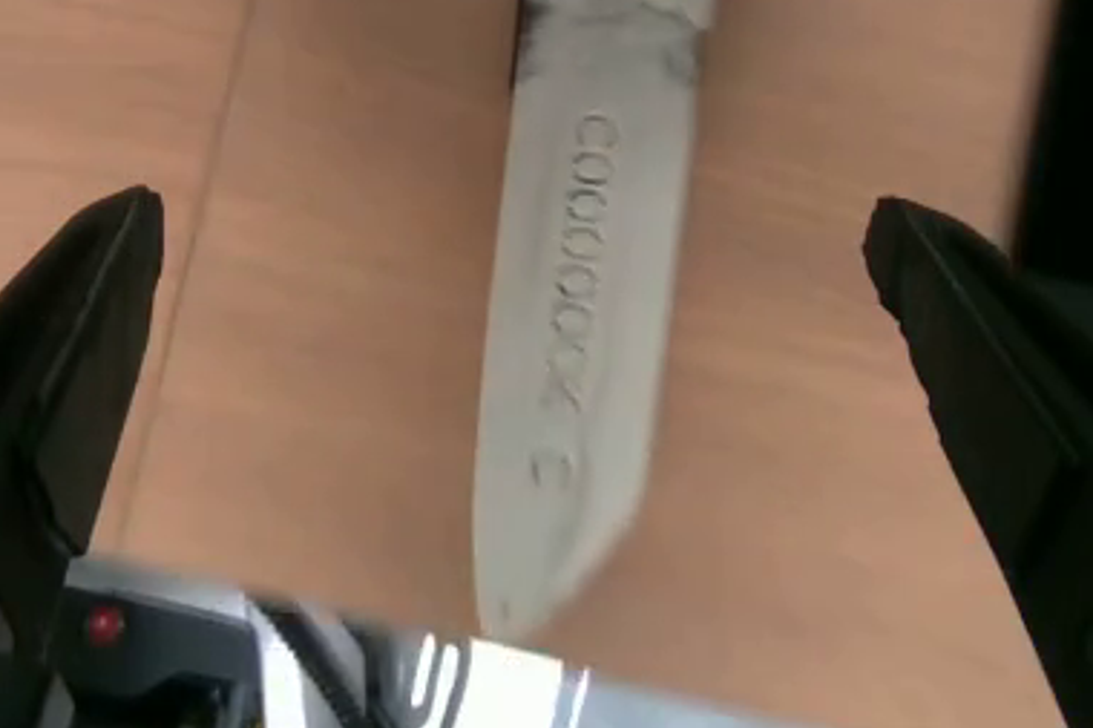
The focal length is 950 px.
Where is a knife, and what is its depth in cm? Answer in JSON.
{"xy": [588, 349], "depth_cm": 22.8}
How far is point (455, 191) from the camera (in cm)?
24.7
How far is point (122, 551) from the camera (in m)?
0.24
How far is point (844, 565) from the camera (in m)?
0.23
